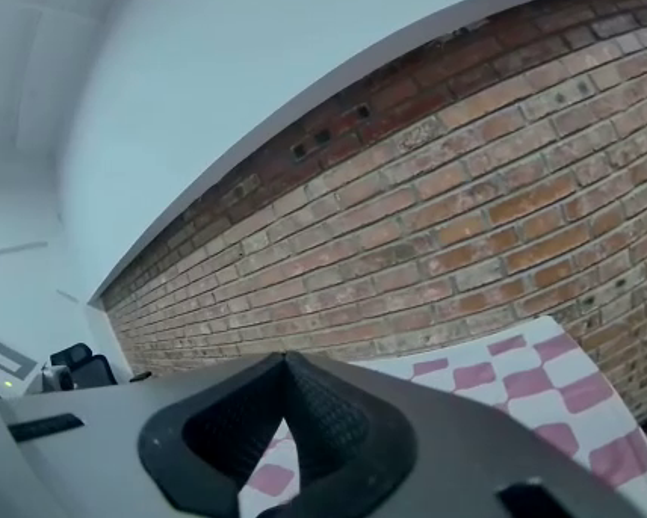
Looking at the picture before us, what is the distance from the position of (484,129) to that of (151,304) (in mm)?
1583

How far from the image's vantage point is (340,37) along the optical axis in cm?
34.5

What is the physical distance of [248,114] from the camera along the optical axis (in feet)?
1.497

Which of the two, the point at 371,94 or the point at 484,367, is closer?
the point at 484,367

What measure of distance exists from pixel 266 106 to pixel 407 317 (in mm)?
609

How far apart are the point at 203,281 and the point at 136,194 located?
454 millimetres

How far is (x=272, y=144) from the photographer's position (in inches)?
23.50

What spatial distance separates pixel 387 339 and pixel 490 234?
0.359 m

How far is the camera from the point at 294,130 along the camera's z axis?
565 mm

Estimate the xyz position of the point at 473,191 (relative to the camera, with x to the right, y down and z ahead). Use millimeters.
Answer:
(333, -143, 454)

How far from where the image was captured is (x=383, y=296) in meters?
0.583

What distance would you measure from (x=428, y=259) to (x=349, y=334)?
29.7 centimetres

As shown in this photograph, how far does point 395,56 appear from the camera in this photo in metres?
0.385

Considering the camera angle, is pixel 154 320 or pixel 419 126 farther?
pixel 154 320

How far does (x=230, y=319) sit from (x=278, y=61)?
843 millimetres

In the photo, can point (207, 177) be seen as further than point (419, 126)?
Yes

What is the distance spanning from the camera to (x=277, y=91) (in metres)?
0.420

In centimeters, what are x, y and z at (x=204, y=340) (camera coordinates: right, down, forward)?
(-53.1, 38.2, 93.1)

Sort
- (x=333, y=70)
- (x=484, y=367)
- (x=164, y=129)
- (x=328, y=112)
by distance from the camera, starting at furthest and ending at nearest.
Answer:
(x=164, y=129)
(x=328, y=112)
(x=484, y=367)
(x=333, y=70)

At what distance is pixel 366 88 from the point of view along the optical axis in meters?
0.475

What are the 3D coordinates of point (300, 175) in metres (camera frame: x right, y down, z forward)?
(-0.060, -0.224, 0.590)

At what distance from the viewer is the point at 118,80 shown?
64.2 centimetres

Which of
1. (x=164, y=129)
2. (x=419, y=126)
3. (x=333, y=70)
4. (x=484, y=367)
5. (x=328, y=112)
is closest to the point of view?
(x=333, y=70)
